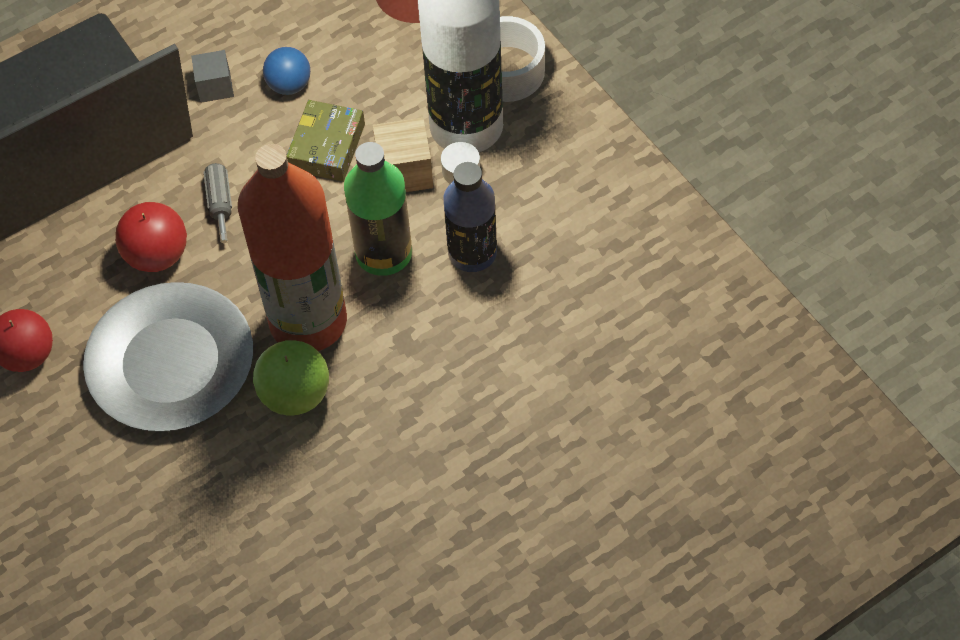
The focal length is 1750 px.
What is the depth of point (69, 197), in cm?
202.7
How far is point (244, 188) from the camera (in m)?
1.75
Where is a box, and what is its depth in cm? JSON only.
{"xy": [326, 139], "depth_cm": 204.4}
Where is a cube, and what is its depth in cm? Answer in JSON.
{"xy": [212, 76], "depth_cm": 208.1}
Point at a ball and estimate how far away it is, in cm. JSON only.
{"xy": [286, 70], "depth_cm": 206.9}
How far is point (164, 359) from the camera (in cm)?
193.1
